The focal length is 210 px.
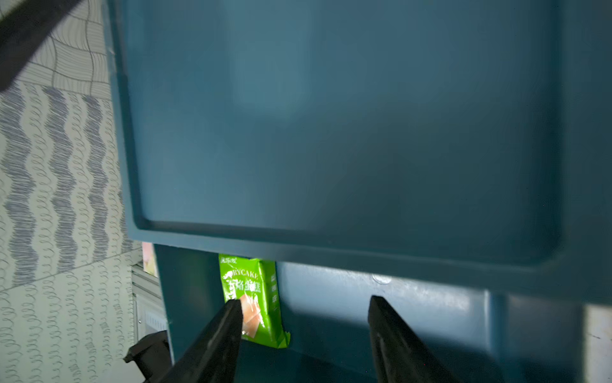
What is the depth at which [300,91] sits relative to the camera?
2.90 inches

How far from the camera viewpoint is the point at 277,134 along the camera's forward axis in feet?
0.26

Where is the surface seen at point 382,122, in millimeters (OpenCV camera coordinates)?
(23, -18, 63)

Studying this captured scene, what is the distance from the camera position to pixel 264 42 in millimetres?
79

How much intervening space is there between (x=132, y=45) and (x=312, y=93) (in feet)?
0.36

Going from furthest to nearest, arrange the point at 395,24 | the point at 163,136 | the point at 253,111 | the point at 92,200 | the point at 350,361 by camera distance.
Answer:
1. the point at 92,200
2. the point at 350,361
3. the point at 163,136
4. the point at 253,111
5. the point at 395,24

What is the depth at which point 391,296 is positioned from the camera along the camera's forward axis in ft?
0.43

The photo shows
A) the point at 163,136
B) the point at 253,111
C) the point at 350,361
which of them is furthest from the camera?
the point at 350,361

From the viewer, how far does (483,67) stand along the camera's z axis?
0.05 metres

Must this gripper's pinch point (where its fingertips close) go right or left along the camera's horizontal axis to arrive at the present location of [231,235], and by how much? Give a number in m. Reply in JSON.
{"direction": "left", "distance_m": 0.030}

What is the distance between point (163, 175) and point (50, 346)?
2.150 feet

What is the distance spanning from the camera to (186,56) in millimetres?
96

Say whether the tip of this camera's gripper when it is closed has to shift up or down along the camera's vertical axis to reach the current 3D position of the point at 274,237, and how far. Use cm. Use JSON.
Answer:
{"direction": "up", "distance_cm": 3.3}

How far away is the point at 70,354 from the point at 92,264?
7.28 inches

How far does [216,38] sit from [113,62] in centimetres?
7.3

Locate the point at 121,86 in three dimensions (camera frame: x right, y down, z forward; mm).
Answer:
(-98, -51, 116)

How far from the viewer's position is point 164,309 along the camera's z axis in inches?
5.39

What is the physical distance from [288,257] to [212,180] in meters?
0.05

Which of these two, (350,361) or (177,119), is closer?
(177,119)

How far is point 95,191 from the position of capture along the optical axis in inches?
19.45

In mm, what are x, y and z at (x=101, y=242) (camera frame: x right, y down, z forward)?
(-481, 121, 512)

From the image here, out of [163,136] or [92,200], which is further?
[92,200]

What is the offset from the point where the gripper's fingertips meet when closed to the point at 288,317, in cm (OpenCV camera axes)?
(-1.1, 4.3, 7.1)

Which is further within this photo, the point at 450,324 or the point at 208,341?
the point at 450,324

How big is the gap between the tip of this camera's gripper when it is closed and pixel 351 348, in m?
0.08

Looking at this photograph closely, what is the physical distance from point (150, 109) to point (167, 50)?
0.094ft

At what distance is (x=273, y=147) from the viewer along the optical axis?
0.263 feet
